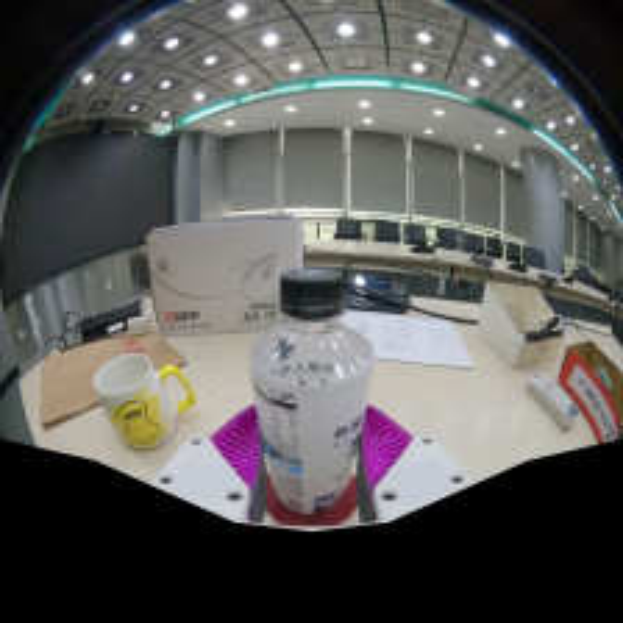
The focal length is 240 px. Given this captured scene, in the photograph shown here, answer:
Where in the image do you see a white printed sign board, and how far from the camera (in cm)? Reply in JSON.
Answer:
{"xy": [223, 285], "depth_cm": 43.8}

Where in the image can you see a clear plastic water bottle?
[310,396]

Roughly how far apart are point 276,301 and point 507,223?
6.635 m

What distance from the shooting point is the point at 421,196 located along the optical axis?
4.438 meters

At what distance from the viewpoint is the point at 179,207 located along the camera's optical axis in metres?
3.594

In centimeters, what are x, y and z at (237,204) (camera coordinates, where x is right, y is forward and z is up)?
(-163.3, 475.0, 229.7)

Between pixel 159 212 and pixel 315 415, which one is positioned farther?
pixel 159 212

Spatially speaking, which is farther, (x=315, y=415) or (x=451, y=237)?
(x=451, y=237)

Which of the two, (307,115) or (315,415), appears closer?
(315,415)

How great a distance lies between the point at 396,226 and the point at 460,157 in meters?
2.670

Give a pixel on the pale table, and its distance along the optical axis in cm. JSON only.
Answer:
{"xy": [446, 376], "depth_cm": 33.7}

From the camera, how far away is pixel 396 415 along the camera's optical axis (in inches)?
10.65

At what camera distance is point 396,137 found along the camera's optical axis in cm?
401.2

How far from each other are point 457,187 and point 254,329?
577.7cm

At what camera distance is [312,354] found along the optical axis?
100 mm

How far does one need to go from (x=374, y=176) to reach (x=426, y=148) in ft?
4.988

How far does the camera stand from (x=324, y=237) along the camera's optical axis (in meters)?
4.924

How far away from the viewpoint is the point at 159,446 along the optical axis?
0.202m

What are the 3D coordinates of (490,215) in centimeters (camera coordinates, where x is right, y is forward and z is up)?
(429.9, 432.2, 229.0)

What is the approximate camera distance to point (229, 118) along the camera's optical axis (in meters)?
3.129
